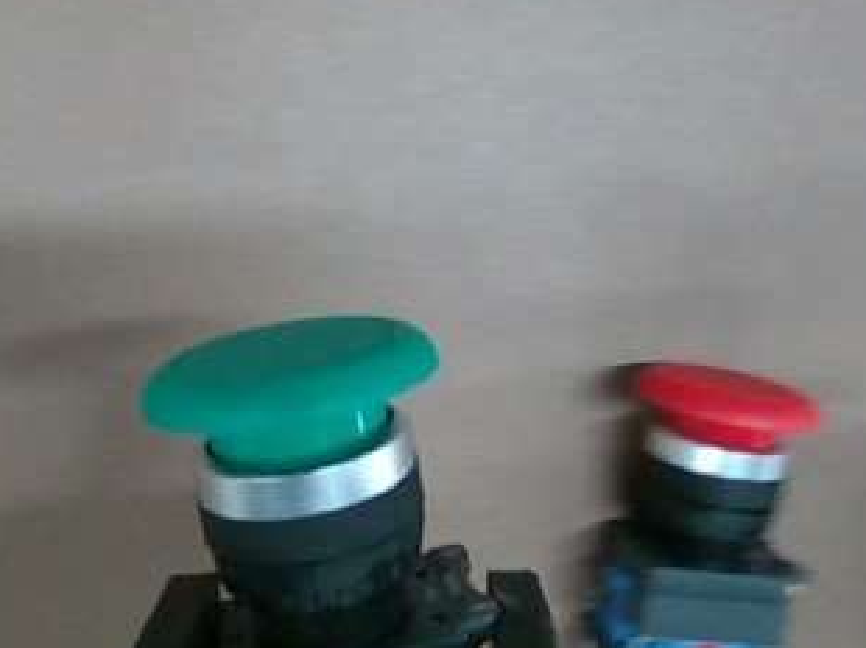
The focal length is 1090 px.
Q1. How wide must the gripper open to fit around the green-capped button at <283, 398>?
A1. The green-capped button at <283, 398> is roughly 0.035 meters across.

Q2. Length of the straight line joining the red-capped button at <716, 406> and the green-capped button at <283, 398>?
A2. The distance separating the red-capped button at <716, 406> and the green-capped button at <283, 398> is roughly 0.118 meters.

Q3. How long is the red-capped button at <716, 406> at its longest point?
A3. In real life, the red-capped button at <716, 406> is about 0.038 meters long.

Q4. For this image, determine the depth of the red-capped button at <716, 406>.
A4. Relative to the camera, the red-capped button at <716, 406> sits at a depth of 0.217 meters.

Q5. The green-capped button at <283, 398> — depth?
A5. Relative to the camera, the green-capped button at <283, 398> sits at a depth of 0.128 meters.

